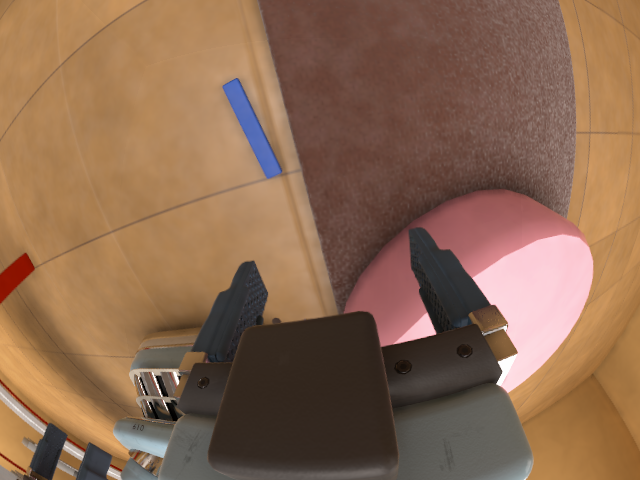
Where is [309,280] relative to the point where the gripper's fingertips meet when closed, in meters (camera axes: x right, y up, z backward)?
(-0.030, -0.070, -0.377)

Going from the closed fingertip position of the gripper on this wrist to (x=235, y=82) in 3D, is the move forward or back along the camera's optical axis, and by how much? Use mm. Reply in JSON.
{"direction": "forward", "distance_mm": 182}

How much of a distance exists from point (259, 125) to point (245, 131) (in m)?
0.025

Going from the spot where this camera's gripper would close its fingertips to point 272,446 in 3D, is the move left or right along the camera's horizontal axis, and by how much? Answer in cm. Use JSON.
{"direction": "left", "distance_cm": 1.6}

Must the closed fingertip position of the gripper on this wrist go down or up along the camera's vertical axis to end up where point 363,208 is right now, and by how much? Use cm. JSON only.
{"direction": "up", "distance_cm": 7.0}

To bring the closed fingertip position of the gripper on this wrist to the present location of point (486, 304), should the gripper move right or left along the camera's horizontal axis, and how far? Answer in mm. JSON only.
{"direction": "right", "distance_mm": 53}

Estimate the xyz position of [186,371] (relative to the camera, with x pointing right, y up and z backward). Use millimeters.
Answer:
(-53, -52, -83)

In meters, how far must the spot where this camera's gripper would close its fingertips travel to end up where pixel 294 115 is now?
0.299

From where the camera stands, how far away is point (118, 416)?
3.218 feet

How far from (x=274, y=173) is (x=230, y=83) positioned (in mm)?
170

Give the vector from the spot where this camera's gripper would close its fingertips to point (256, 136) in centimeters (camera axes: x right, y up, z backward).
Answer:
(-11.1, 18.2, -22.7)

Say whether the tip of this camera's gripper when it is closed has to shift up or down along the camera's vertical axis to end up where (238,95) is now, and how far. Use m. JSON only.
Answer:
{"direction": "up", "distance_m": 0.244}

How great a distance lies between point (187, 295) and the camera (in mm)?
537

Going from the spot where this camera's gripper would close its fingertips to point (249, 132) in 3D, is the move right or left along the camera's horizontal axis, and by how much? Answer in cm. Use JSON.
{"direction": "left", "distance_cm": 12.2}

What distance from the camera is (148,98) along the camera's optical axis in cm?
33.8

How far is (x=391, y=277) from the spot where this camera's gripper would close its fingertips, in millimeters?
287

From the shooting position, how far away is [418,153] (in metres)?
0.404

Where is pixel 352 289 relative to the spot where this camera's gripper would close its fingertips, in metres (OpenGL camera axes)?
(0.060, -0.089, -0.373)

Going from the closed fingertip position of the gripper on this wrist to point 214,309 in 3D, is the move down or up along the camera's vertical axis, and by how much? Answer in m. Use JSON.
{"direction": "down", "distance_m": 0.020}
